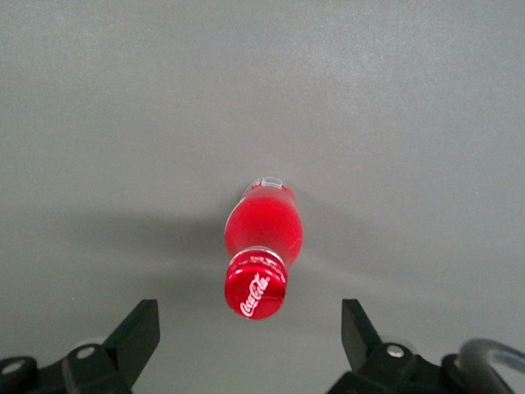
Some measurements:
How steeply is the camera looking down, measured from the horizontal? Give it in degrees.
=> 79 deg.
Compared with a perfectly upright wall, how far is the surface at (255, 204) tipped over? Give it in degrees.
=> 7 deg.
